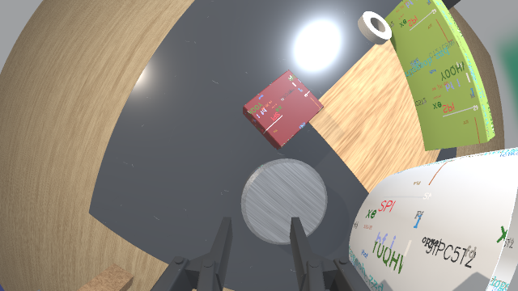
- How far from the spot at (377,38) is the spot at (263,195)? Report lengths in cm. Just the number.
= 28.7
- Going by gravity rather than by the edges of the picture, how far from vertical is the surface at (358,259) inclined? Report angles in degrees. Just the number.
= 10
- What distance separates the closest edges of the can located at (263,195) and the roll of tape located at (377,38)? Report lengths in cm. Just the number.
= 23.6
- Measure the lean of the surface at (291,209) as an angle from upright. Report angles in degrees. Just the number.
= 90
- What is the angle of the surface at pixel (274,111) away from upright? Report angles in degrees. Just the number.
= 90
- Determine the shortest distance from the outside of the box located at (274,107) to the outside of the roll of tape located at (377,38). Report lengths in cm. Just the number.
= 17.2
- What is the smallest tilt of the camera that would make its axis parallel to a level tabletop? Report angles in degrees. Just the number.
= 82
